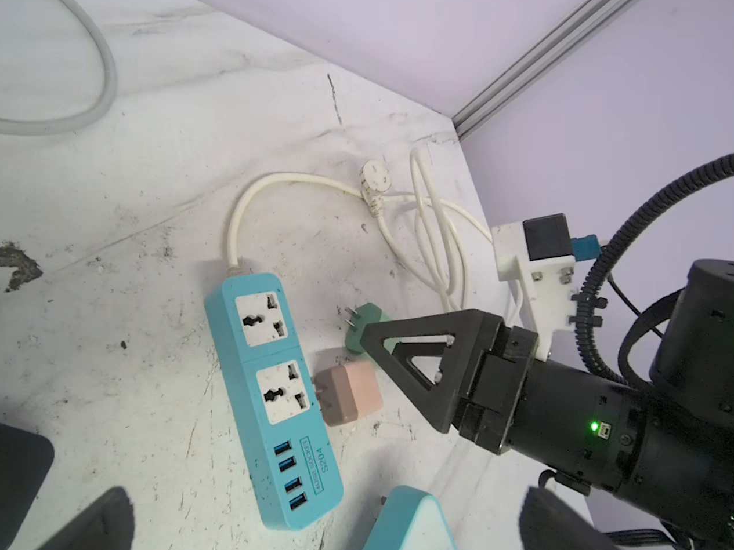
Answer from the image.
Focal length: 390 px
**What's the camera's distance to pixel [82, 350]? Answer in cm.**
22

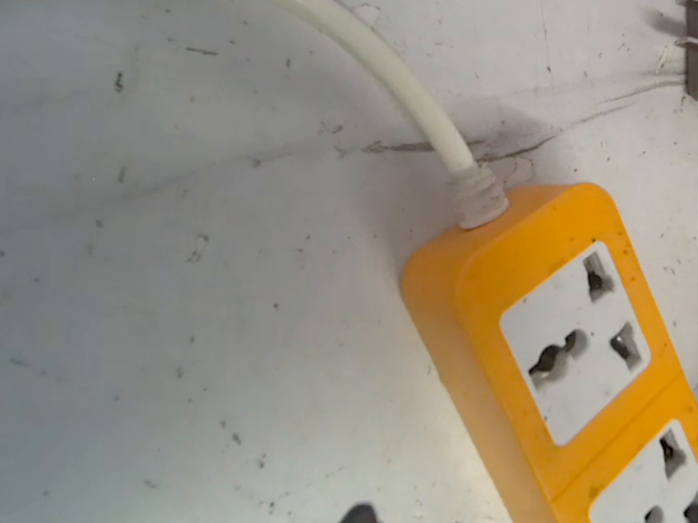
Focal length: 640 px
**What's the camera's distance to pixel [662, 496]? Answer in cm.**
15

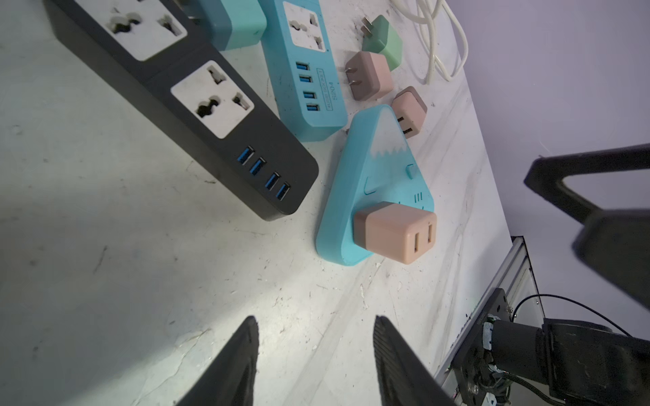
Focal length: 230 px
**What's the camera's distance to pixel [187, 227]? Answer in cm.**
14

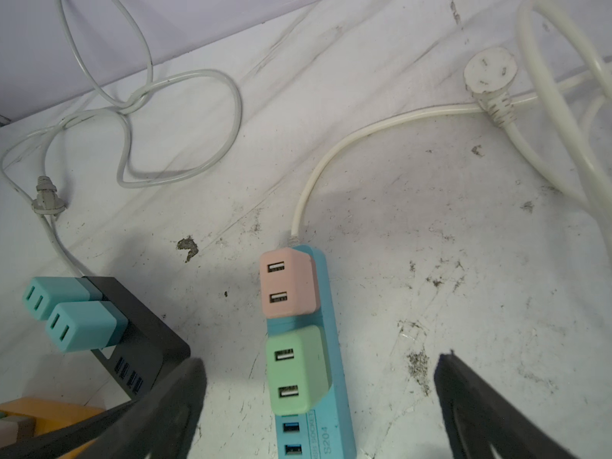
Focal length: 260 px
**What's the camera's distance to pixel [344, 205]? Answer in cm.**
24

